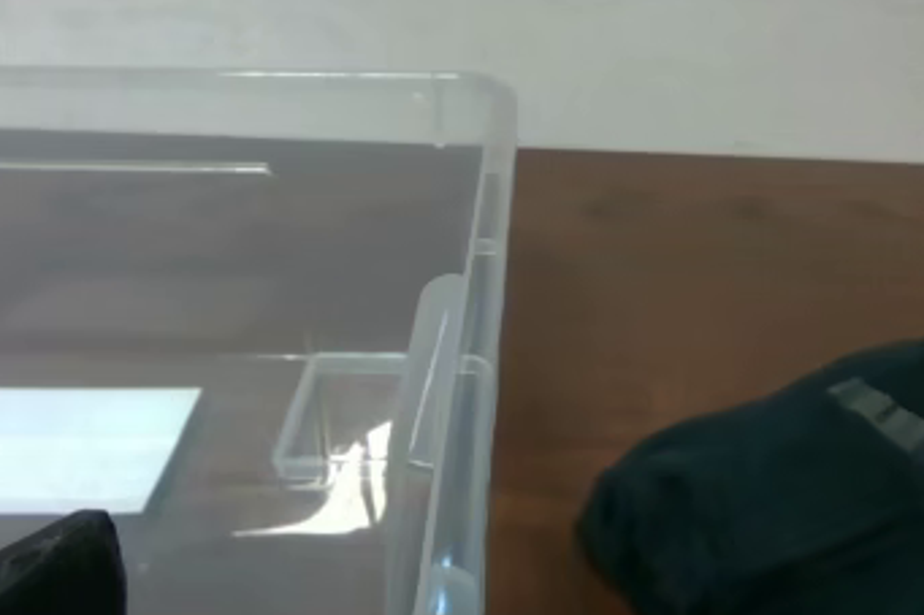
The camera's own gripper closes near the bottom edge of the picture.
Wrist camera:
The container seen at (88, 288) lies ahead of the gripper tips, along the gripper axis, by 0.264 metres.
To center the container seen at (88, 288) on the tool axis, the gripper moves 0.201 metres to the left and 0.093 metres down.
